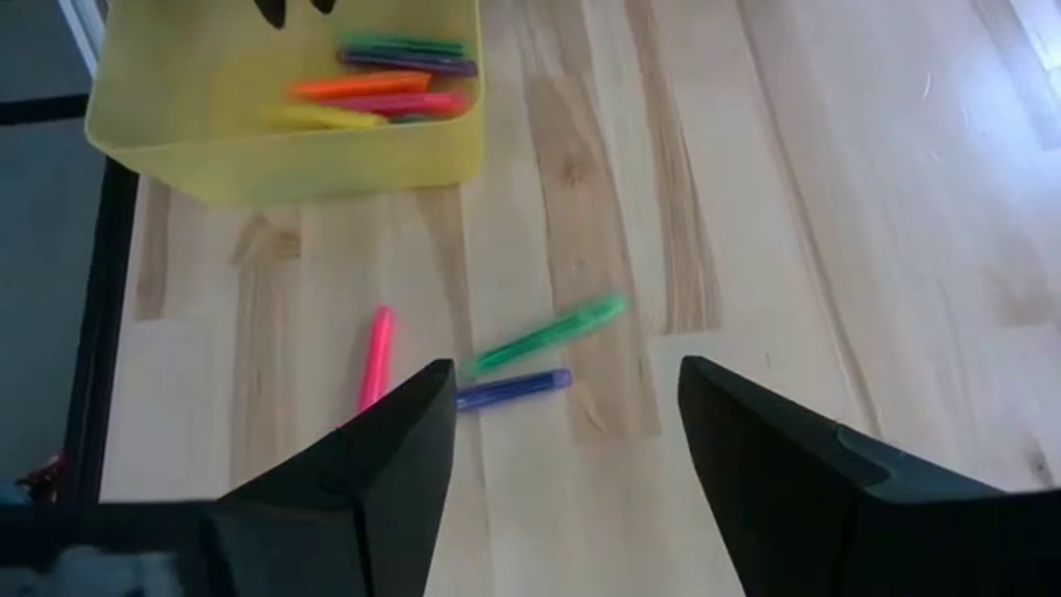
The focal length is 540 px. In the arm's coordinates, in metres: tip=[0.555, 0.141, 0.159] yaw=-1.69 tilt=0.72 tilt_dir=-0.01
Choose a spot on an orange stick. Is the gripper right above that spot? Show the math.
Orange stick: at (392, 82)
Where the gripper would land: (579, 449)
Offset right in the image ≈ -0.104 m
Offset up in the image ≈ 0.208 m
Image right, in the arm's axes = (cos(yaw), sin(yaw)) = (cos(-1.69), sin(-1.69)) = (-0.119, -0.993)
Image up, in the arm's axes = (-sin(yaw), cos(yaw)) = (0.993, -0.119)
Move = offset right · image right + offset up · image up = -0.104 · (-0.119, -0.993) + 0.208 · (0.993, -0.119) = (0.219, 0.079) m
Goal = tip + move = (0.555, 0.141) + (0.219, 0.079) = (0.774, 0.220) m
Distance to move = √(0.219² + 0.079²) = 0.233 m
Lined up (within 0.02 m)? 0.233 ≥ 0.02, so no
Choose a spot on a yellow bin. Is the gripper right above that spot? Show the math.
Yellow bin: at (201, 67)
Where the gripper would land: (579, 449)
Offset right in the image ≈ -0.220 m
Offset up in the image ≈ 0.218 m
Image right, in the arm's axes = (cos(yaw), sin(yaw)) = (cos(-1.69), sin(-1.69)) = (-0.119, -0.993)
Image up, in the arm's axes = (-sin(yaw), cos(yaw)) = (0.993, -0.119)
Move = offset right · image right + offset up · image up = -0.220 · (-0.119, -0.993) + 0.218 · (0.993, -0.119) = (0.243, 0.193) m
Goal = tip + move = (0.555, 0.141) + (0.243, 0.193) = (0.798, 0.334) m
Distance to move = √(0.243² + 0.193²) = 0.310 m
Lined up (within 0.02 m)? 0.310 ≥ 0.02, so no
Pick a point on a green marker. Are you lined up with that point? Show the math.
Green marker: at (594, 314)
Where the gripper would land: (579, 449)
Offset right in the image ≈ 0.009 m
Offset up in the image ≈ 0.067 m
Image right, in the arm's axes = (cos(yaw), sin(yaw)) = (cos(-1.69), sin(-1.69)) = (-0.119, -0.993)
Image up, in the arm's axes = (-sin(yaw), cos(yaw)) = (0.993, -0.119)
Move = offset right · image right + offset up · image up = 0.009 · (-0.119, -0.993) + 0.067 · (0.993, -0.119) = (0.065, -0.017) m
Goal = tip + move = (0.555, 0.141) + (0.065, -0.017) = (0.620, 0.124) m
Distance to move = √(0.065² + (-0.017)²) = 0.067 m
Lined up (within 0.02 m)? 0.067 ≥ 0.02, so no
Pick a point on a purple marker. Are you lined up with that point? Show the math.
Purple marker: at (484, 395)
Where the gripper would land: (579, 449)
Offset right in the image ≈ -0.046 m
Offset up in the image ≈ 0.026 m
Image right, in the arm's axes = (cos(yaw), sin(yaw)) = (cos(-1.69), sin(-1.69)) = (-0.119, -0.993)
Image up, in the arm's axes = (-sin(yaw), cos(yaw)) = (0.993, -0.119)
Move = offset right · image right + offset up · image up = -0.046 · (-0.119, -0.993) + 0.026 · (0.993, -0.119) = (0.031, 0.043) m
Goal = tip + move = (0.555, 0.141) + (0.031, 0.043) = (0.586, 0.184) m
Distance to move = √(0.031² + 0.043²) = 0.053 m
Lined up (within 0.02 m)? 0.053 ≥ 0.02, so no
